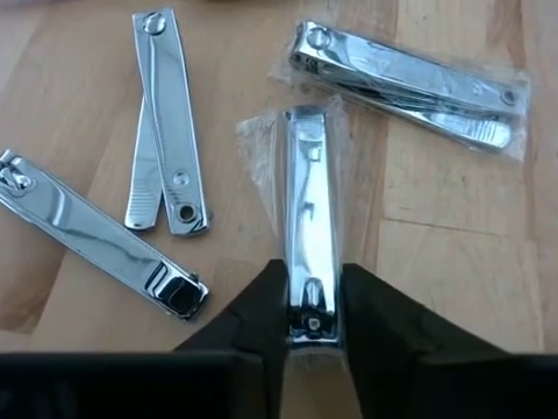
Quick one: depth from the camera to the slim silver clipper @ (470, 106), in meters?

0.125 meters

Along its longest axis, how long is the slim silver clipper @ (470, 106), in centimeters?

8.0 centimeters

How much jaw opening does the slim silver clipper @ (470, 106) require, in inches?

0.8 inches

